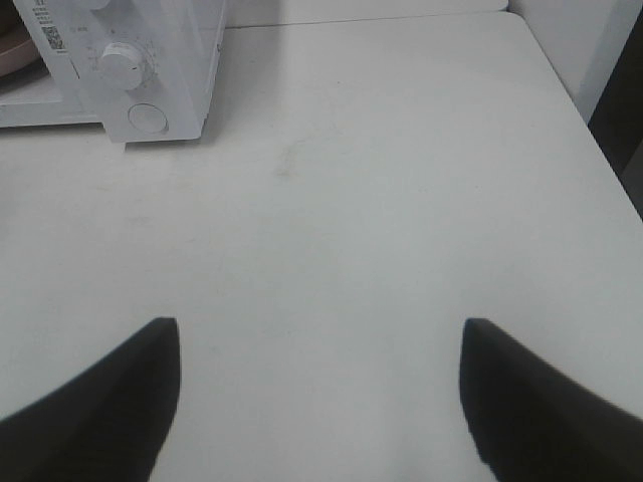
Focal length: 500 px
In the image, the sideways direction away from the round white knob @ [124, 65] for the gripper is right.
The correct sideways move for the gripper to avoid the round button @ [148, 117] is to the right.
